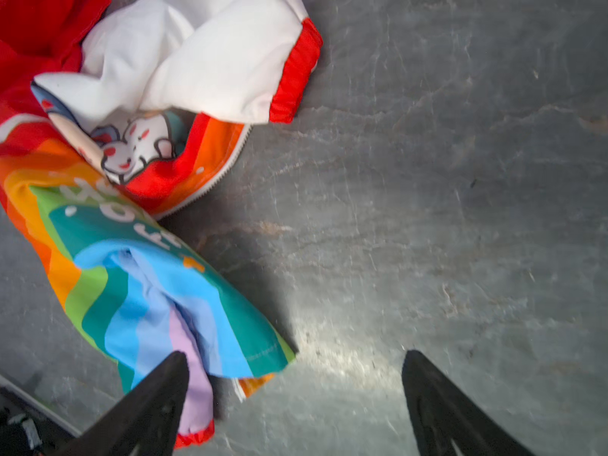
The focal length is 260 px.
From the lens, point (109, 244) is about 7.2 inches away.
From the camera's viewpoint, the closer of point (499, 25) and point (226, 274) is point (499, 25).
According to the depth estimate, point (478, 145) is 7.3 inches from the camera.
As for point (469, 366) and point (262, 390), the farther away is point (262, 390).
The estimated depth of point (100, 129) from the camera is 9.2 inches.
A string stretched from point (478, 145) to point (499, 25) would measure 3.1 inches.
